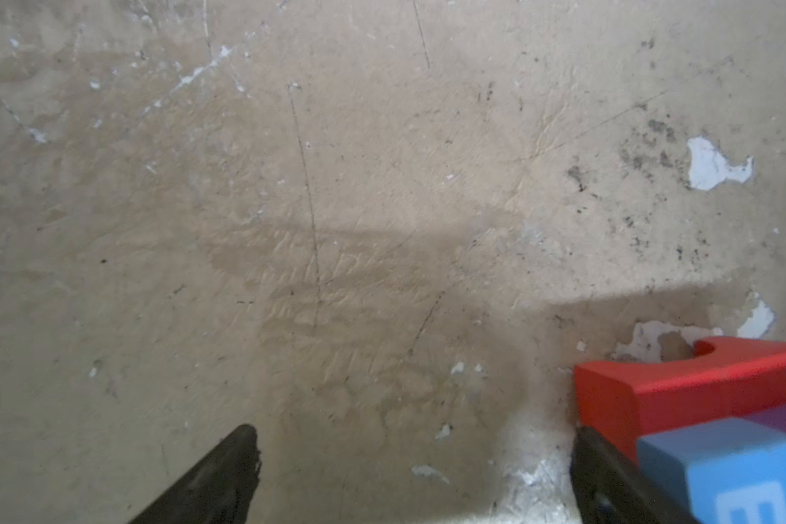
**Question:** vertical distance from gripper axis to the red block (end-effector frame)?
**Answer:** up 1.7 centimetres

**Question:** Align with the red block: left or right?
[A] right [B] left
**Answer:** [A] right

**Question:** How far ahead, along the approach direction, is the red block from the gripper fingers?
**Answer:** 0.8 centimetres

